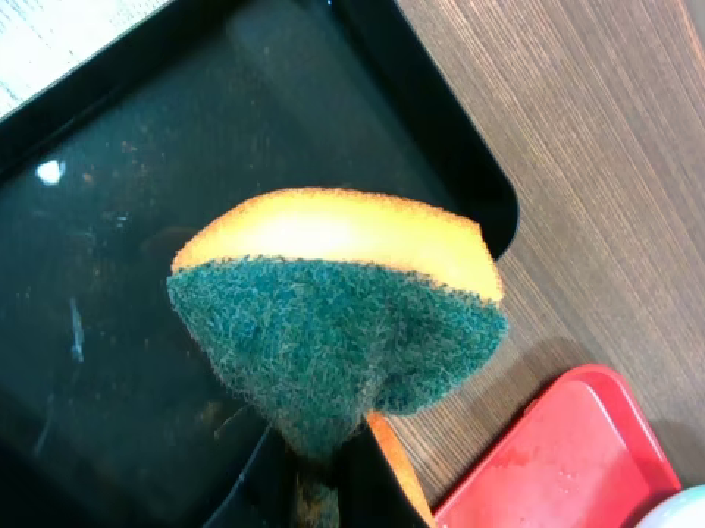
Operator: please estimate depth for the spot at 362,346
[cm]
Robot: 7.5 centimeters
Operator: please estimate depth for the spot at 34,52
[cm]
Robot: 19.8 centimeters
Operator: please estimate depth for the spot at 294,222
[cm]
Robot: 7.4 centimeters
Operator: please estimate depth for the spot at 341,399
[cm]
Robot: 7.7 centimeters
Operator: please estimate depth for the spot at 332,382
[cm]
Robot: 7.6 centimeters
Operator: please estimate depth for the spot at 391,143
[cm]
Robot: 26.9 centimeters
